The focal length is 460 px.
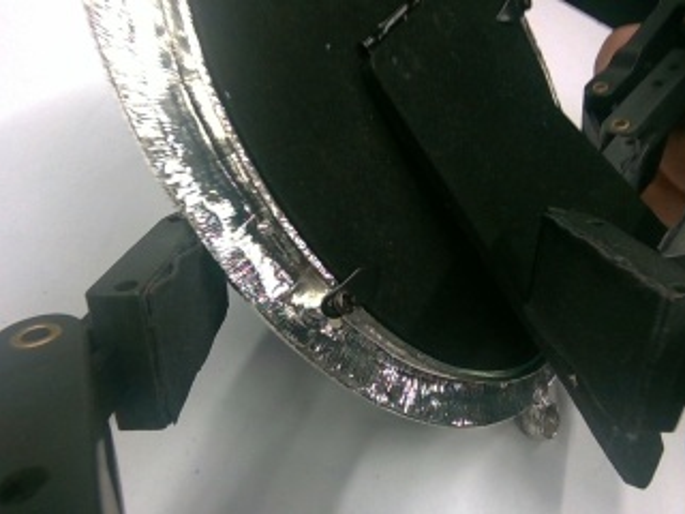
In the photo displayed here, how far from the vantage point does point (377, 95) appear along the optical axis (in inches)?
3.63

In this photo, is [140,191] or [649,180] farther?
[649,180]

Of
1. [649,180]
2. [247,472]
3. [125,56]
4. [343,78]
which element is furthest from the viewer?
[649,180]

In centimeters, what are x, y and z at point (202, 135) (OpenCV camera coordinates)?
(-2.0, -1.7, 6.7)

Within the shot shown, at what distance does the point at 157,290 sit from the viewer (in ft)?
0.225

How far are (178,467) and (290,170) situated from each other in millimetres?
75

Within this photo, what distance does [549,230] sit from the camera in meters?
0.091

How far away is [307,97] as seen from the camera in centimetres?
8.1

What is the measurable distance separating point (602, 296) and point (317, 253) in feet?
0.159

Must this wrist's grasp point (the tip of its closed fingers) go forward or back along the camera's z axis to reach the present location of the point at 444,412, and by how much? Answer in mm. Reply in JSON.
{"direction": "back", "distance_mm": 19}

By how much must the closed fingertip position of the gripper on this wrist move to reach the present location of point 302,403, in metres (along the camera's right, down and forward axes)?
(-0.022, 0.033, 0.012)

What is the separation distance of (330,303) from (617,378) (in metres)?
0.049

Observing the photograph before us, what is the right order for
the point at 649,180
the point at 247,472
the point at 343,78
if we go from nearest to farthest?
the point at 343,78
the point at 247,472
the point at 649,180

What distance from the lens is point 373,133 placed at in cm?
9.1

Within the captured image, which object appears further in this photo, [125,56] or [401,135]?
[401,135]

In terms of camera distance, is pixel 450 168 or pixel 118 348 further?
pixel 450 168

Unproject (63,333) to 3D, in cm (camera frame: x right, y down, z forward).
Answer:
(-4.0, 1.1, 6.6)

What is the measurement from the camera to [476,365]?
0.315 feet

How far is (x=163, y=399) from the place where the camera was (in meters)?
0.072

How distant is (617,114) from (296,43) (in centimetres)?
11.9

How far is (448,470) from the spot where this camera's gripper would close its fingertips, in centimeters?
5.7

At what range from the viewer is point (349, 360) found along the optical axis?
8.0 centimetres

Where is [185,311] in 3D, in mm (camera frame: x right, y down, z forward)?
(-26, 9, 78)

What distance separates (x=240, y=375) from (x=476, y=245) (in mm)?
69

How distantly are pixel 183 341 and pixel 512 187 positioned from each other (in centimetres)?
7.7

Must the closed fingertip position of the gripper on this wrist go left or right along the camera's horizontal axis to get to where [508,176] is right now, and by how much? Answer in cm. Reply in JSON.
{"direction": "right", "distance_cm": 2.6}

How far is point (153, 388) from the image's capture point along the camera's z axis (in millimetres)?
71
